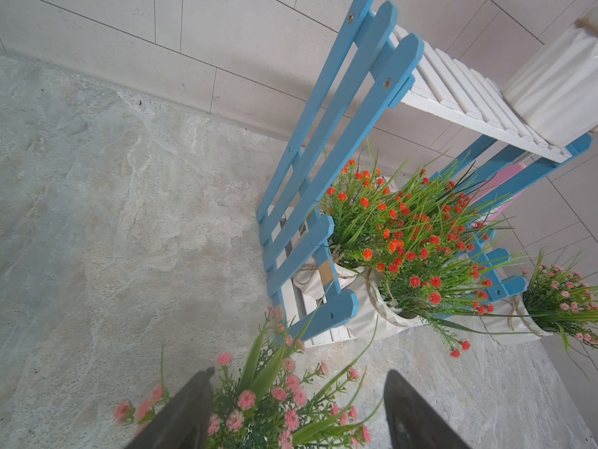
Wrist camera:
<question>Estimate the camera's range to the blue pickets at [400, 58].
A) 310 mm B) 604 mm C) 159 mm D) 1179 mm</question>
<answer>C)</answer>
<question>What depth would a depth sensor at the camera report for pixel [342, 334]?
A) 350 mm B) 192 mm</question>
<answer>A)</answer>
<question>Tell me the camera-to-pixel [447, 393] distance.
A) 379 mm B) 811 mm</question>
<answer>A)</answer>
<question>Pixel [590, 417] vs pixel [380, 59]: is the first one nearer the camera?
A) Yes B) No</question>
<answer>B)</answer>
